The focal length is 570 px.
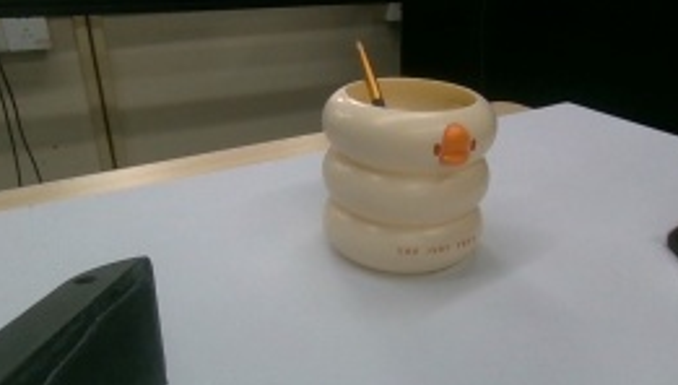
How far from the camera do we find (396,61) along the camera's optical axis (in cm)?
199.5

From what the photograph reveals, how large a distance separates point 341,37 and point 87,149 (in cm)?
83.4

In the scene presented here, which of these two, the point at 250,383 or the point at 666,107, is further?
the point at 666,107

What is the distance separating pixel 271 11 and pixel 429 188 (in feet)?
4.887

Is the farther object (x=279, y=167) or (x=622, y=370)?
(x=279, y=167)

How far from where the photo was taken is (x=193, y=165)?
21.62 inches

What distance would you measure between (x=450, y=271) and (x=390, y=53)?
1721 millimetres

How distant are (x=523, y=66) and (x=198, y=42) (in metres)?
0.869

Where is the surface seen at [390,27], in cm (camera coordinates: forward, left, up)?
(193.9, -17.8, 55.1)

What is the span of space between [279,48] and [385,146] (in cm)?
150.1

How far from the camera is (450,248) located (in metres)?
0.329

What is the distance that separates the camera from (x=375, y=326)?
0.951 feet

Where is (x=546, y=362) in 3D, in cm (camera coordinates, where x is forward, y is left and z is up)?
(26.3, -10.1, -8.3)

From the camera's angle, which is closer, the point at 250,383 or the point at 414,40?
the point at 250,383

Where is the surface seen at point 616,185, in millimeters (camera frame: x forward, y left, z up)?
(466, -236, 6)

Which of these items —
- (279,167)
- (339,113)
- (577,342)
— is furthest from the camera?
(279,167)

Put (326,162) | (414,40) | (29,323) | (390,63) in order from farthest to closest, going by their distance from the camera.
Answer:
(390,63)
(414,40)
(326,162)
(29,323)

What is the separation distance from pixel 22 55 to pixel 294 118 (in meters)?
0.765

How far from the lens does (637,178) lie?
0.482 metres

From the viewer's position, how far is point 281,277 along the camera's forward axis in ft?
1.092

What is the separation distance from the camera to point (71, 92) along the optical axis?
143.4 centimetres

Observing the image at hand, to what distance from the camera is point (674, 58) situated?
105.6 centimetres

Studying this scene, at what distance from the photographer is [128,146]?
5.176ft
